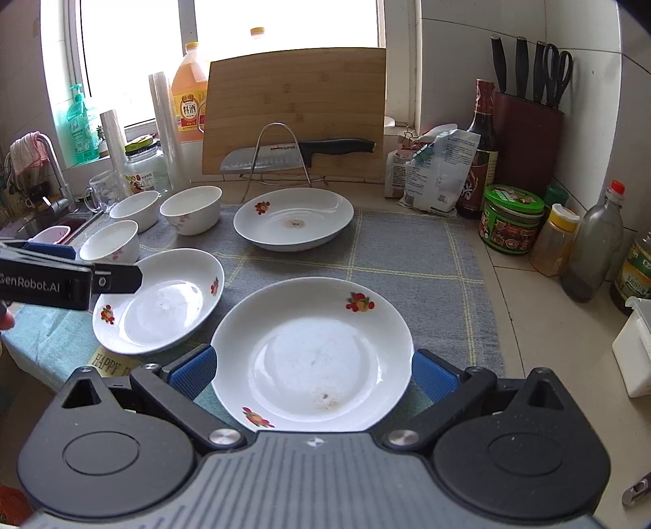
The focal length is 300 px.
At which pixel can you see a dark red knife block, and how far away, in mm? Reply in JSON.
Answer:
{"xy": [527, 143], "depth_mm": 370}

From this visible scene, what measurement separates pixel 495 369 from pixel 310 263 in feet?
0.86

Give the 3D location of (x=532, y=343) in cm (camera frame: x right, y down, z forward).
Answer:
(24.5, 7.3, 27.1)

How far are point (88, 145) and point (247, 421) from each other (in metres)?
1.00

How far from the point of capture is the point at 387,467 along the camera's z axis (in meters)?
0.05

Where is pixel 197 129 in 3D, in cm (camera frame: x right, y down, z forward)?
(-27.5, -34.9, 60.8)

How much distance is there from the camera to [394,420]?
0.753 feet

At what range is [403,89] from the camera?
0.55 m

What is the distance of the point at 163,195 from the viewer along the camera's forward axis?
645mm

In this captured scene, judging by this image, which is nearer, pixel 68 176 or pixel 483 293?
pixel 483 293

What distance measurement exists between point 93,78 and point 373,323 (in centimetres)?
115.8

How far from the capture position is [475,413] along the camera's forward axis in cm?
7.1

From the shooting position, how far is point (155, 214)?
0.51 meters

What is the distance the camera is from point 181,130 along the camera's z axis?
2.016ft

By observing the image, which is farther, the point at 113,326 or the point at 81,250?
the point at 81,250

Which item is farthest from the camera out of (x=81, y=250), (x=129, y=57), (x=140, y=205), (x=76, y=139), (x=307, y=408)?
(x=76, y=139)

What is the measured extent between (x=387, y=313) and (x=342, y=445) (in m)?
0.24

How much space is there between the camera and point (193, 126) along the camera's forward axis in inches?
23.78
